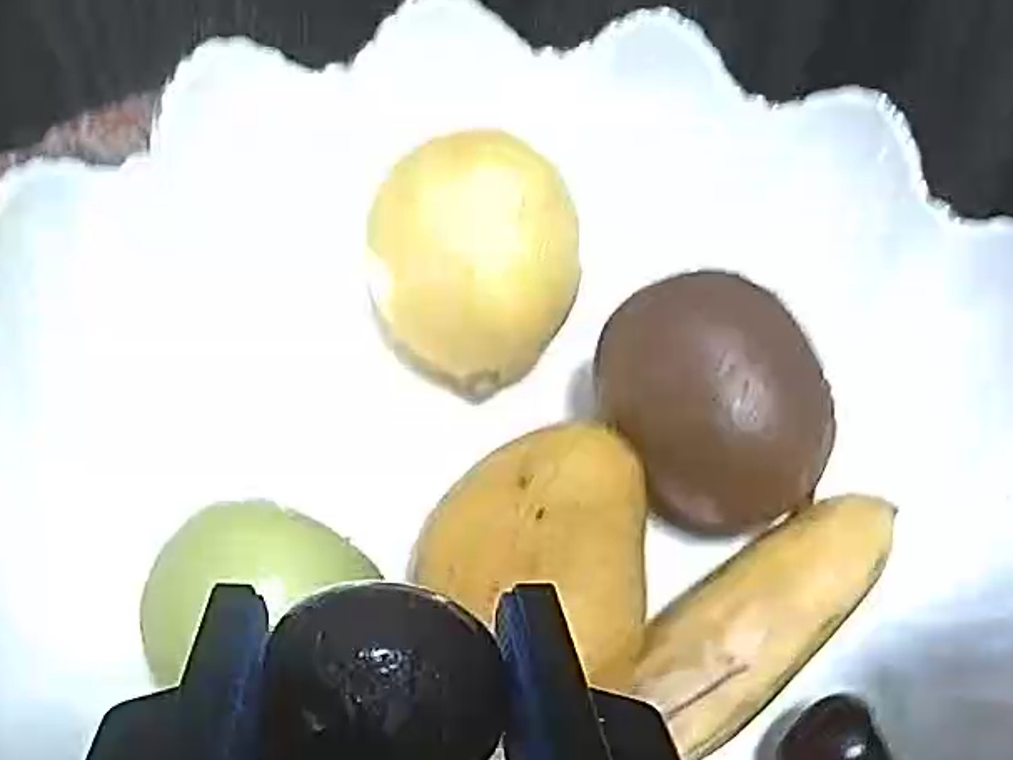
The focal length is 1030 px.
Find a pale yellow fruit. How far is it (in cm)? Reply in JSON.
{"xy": [471, 233], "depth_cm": 23.7}
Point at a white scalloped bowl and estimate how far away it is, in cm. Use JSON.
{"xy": [174, 344], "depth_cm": 23.8}
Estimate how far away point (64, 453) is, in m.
0.21
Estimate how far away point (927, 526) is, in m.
0.23
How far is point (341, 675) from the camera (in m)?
0.11
